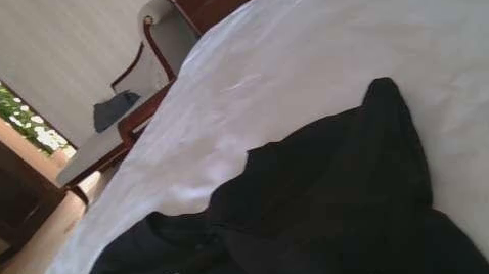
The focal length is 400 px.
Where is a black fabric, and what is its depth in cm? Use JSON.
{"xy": [109, 110], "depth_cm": 355.9}
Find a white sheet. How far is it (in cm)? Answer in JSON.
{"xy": [476, 26], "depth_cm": 34.0}
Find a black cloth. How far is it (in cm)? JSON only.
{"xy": [327, 220], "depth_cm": 27.1}
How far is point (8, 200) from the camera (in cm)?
434.3
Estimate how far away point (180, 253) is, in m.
0.399
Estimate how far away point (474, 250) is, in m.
0.203
